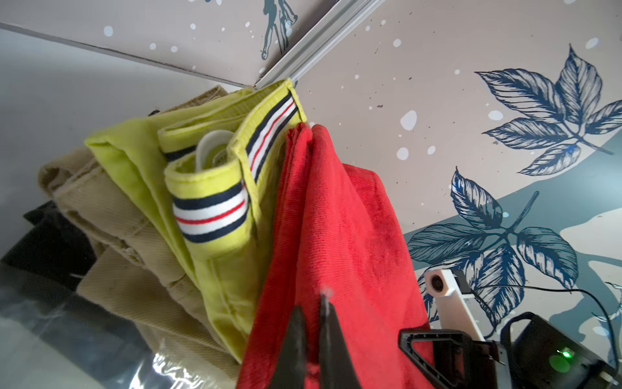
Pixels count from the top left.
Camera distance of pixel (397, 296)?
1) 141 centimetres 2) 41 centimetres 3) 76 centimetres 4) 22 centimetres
4) 22 centimetres
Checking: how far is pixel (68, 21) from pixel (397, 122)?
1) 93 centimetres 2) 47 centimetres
2) 47 centimetres
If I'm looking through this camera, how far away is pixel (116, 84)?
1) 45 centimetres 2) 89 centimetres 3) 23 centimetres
3) 23 centimetres
